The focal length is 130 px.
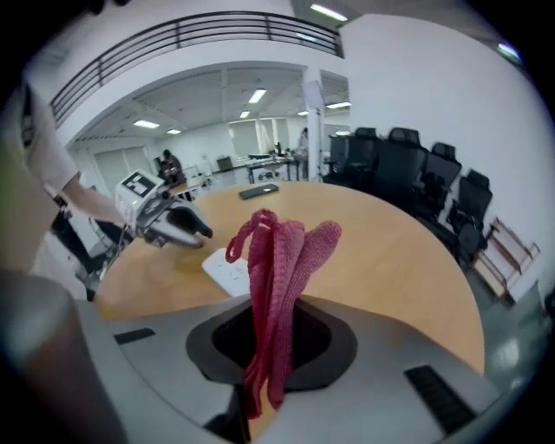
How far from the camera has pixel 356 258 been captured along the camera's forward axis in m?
0.235

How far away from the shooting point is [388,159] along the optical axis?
1080 millimetres

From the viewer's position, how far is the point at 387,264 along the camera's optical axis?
0.213m

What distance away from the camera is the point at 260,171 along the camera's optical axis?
2.743 meters

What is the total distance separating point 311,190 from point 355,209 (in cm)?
20.2

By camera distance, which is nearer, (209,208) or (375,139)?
(209,208)

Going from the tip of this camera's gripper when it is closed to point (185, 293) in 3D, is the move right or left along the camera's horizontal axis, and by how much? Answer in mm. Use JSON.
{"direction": "left", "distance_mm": 160}

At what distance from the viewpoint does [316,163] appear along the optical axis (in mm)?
2425

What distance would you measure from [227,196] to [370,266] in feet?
1.885

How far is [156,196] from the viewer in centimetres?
20.8

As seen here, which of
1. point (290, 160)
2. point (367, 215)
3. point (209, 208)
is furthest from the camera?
point (290, 160)

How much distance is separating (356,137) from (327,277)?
7.419 feet

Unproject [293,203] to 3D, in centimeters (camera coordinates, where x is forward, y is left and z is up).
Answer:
(44.3, -6.4, 8.4)

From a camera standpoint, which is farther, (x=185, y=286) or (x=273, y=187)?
(x=273, y=187)

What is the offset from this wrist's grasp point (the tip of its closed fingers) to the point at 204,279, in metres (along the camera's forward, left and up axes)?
(0.120, 0.129, -0.047)

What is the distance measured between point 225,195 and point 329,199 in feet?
1.482

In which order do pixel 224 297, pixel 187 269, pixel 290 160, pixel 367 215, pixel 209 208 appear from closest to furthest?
pixel 224 297
pixel 187 269
pixel 367 215
pixel 209 208
pixel 290 160

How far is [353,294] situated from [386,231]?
0.219 metres

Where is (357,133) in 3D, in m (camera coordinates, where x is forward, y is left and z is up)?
(1.496, -1.219, 1.394)

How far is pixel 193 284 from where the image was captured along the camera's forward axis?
21.9cm

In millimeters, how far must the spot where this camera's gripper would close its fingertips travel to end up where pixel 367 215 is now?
387

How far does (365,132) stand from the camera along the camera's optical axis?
138.9 centimetres

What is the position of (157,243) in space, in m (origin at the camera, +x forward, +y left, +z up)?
(0.241, 0.269, -0.035)

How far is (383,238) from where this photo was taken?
0.884ft

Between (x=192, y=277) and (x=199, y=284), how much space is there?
2.7 centimetres

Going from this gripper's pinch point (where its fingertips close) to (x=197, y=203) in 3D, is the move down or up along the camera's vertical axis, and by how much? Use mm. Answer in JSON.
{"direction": "up", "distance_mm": 168}

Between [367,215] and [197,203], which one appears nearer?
[367,215]
